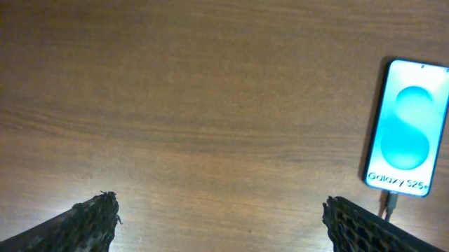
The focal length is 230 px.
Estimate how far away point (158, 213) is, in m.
0.298
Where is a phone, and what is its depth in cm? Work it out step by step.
Location: (412, 107)
Edge pixels: (394, 191), (422, 62)
Size in the image = sqrt((422 - 394)^2 + (191 - 62)^2) = 132 px
Real size ≈ 15.9 cm
Depth = focal length * real size / size in the image = 230 * 15.9 / 132 = 27.7 cm
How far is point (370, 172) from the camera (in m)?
0.277
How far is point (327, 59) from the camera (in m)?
0.286
